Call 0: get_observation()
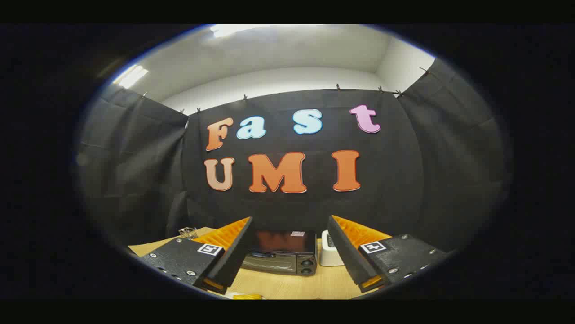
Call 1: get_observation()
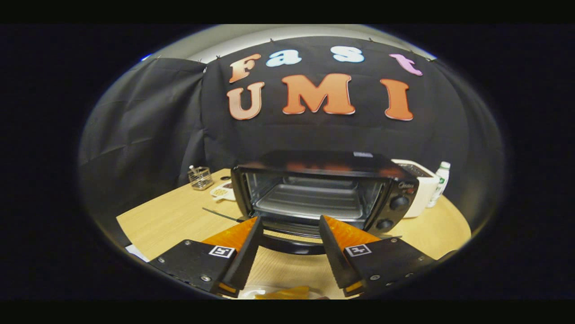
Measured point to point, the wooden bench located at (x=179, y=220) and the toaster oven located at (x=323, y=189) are 491mm apart.
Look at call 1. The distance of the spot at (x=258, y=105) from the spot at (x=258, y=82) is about 174mm.
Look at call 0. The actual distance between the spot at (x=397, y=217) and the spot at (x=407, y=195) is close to 187mm.
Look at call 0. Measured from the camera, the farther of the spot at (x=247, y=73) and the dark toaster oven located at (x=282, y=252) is the spot at (x=247, y=73).
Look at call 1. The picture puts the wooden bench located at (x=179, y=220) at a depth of 342mm.
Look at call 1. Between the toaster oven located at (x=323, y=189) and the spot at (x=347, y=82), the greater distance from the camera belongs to the spot at (x=347, y=82).
